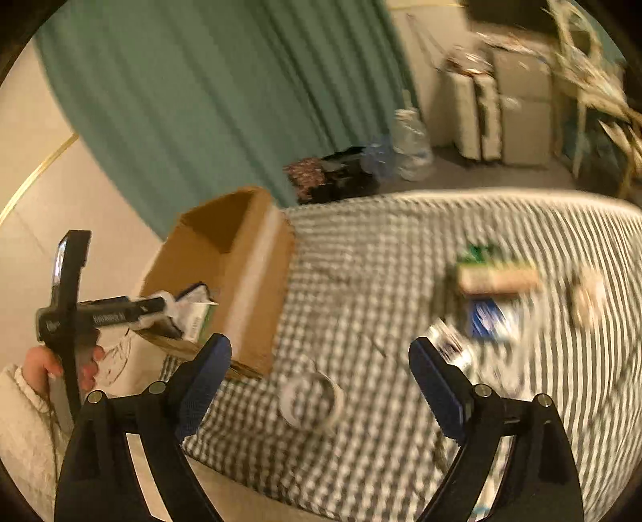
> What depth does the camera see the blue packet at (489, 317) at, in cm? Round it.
24 cm
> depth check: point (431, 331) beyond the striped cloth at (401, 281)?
No
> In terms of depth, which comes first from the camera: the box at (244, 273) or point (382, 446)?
Point (382, 446)
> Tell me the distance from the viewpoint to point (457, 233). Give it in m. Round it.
0.34 m
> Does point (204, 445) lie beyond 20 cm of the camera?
Yes
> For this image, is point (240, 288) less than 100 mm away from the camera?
No
